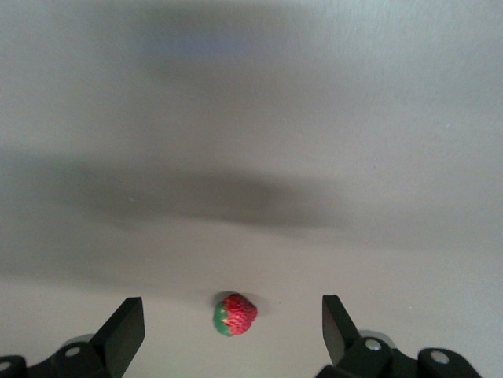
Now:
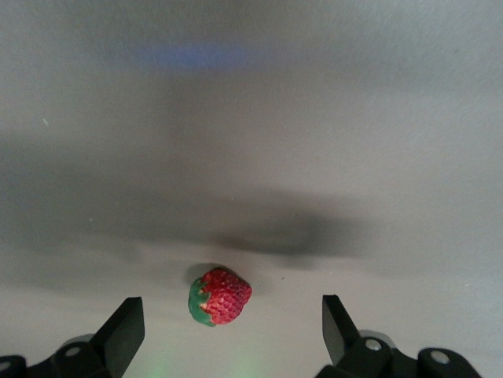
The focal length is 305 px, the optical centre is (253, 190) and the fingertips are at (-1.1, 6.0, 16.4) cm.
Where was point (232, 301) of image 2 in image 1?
[244, 317]
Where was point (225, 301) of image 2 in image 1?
[240, 317]
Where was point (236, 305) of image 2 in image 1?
[247, 321]
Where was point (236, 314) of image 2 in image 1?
[247, 327]
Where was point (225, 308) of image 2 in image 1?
[239, 322]
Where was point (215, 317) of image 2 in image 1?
[233, 329]
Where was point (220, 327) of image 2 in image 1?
[236, 337]
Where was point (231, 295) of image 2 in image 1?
[244, 313]
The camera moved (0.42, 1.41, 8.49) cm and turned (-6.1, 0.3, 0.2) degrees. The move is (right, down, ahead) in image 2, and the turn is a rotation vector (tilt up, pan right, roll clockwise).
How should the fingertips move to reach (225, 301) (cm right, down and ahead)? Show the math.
Same point in image 1: (240, 317)
Lens distortion: small, but the point shifts too little to triangulate reliably
Estimated depth ≈ 17.7 cm
Right of the camera = (x - centre x) · depth / focal length = (225 - 253) · 17.7 / 305 = -1.6 cm
Down from the camera = (y - centre y) · depth / focal length = (301 - 190) · 17.7 / 305 = 6.4 cm
From the fingertips = (right, down, depth) - fingertips = (-1.6, 6.4, 17.7) - (-1.1, 6.0, 16.4) = (-0.5, 0.4, 1.3) cm
Is that point where the fingertips would close? maybe
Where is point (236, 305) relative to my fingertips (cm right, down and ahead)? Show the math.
Same point in image 1: (247, 321)
Lens distortion: small
Without the rotation = (247, 321) rotated by (6.1, -0.3, -0.2) degrees = (246, 284)
Parallax in y = 284 - 305 = -21 px
Pixels from centre = 284 - 190 = 94 px
Depth = (focal length · move down - pixels from centre · move ahead) / parallax = (305 · 1.41 - 94 · 8.49) / (-21) = (430.05 - 798.06) / (-21) = -368.01 / (-21) = 17.5 cm
Right of the camera = (x - centre x) · depth / focal length = (236 - 253) · 17.5 / 305 = -1.0 cm
Down from the camera = (y - centre y) · depth / focal length = (305 - 190) · 17.5 / 305 = 6.6 cm
From the fingertips = (right, down, depth) - fingertips = (-1.0, 6.6, 17.5) - (-1.1, 6.0, 16.4) = (0.1, 0.6, 1.1) cm
Is that point where the fingertips would close? maybe
